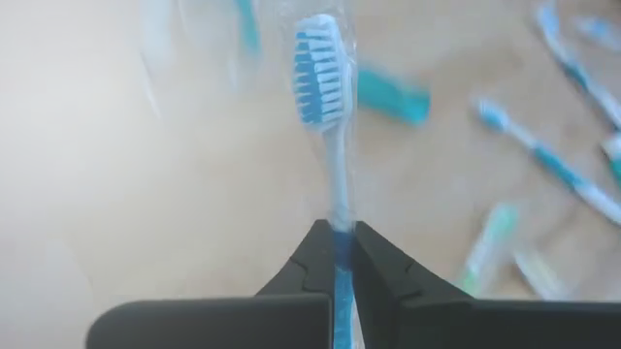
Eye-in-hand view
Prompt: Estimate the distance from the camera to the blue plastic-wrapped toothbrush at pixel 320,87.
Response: 0.082 m

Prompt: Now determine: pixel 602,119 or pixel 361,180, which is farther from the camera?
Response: pixel 602,119

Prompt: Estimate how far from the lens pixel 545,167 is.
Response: 0.297 m

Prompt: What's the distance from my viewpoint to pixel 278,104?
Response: 0.251 m

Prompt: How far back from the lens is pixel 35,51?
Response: 0.217 m

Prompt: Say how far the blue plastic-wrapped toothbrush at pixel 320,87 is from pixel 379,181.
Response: 0.176 m

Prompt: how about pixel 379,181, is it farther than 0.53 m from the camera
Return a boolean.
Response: false

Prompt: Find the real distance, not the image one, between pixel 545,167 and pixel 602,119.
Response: 0.121 m

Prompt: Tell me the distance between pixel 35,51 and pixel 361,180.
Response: 0.250 m

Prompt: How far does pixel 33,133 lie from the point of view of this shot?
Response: 0.199 m

